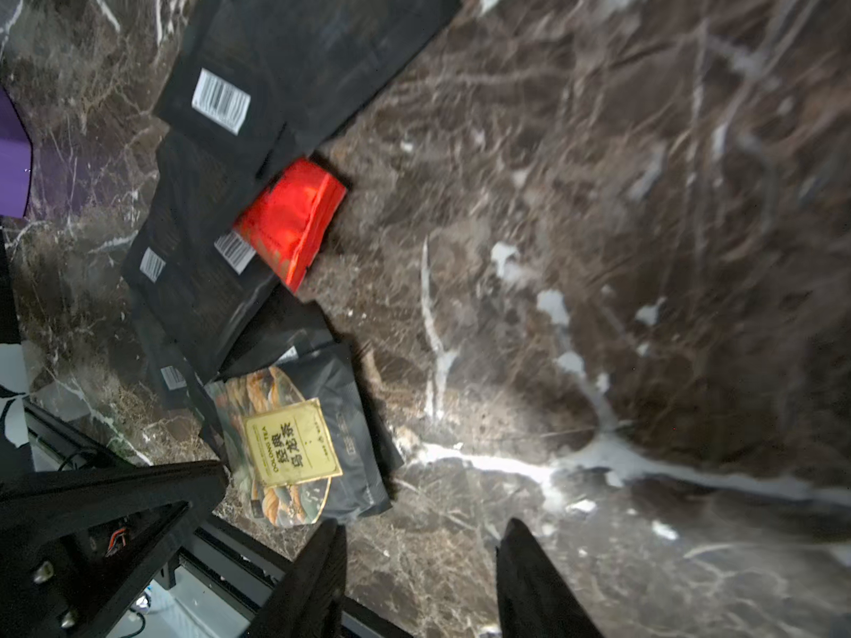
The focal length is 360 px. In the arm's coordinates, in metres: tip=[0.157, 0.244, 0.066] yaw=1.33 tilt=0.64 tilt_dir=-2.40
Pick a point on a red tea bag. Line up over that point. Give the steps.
Red tea bag: pixel (284, 222)
Going straight down, the gripper lands at: (493, 446)
Error right in the picture ≈ -0.098 m
Error up in the picture ≈ 0.086 m
Picture right, in the arm's axes = (cos(yaw), sin(yaw)) = (cos(1.33), sin(1.33)) = (0.238, 0.971)
Picture up, in the arm's axes = (-sin(yaw), cos(yaw)) = (-0.971, 0.238)
Move = error right * picture right + error up * picture up = -0.098 * (0.238, 0.971) + 0.086 * (-0.971, 0.238) = (-0.107, -0.075) m
Target = tip + move = (0.157, 0.244) + (-0.107, -0.075) = (0.050, 0.169) m
Length of the move = sqrt((-0.107)^2 + (-0.075)^2) = 0.131 m
Lined up to begin with (within 0.02 m)? 0.131 >= 0.02, so no
